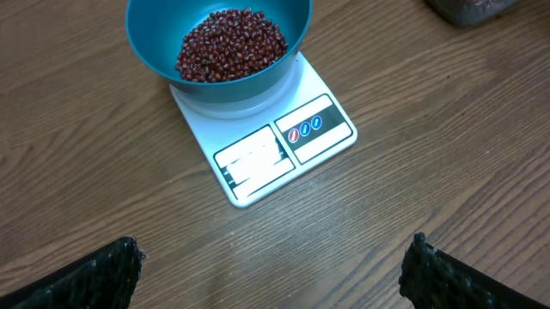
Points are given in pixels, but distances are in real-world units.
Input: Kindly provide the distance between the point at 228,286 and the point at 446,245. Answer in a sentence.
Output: The point at 228,286 and the point at 446,245 sit about 21.6 centimetres from each other.
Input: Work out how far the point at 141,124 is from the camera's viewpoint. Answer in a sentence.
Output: Seen from the camera, the point at 141,124 lies at a depth of 32.6 centimetres.
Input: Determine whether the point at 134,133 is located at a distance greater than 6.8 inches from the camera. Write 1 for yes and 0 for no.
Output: 1
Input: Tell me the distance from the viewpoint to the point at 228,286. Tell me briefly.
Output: The point at 228,286 is at a depth of 26.6 centimetres.
